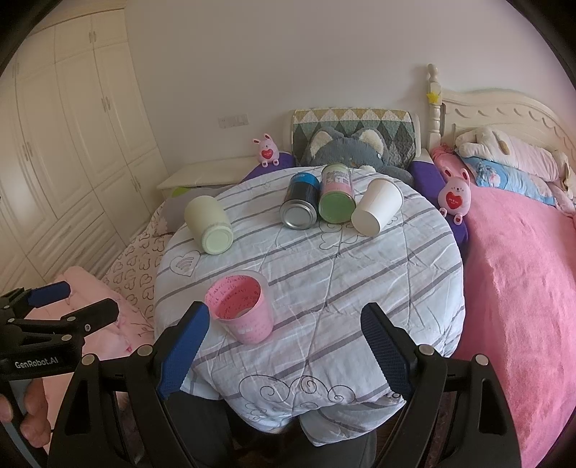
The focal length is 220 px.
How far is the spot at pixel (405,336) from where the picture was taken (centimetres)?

approximately 7.8 centimetres

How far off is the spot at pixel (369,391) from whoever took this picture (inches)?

approximately 7.1 inches

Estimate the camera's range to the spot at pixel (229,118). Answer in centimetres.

approximately 137.6 centimetres

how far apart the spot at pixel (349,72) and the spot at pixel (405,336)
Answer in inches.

approximately 52.8 inches

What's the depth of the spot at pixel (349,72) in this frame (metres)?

approximately 0.915 metres

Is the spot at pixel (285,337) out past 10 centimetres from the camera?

yep

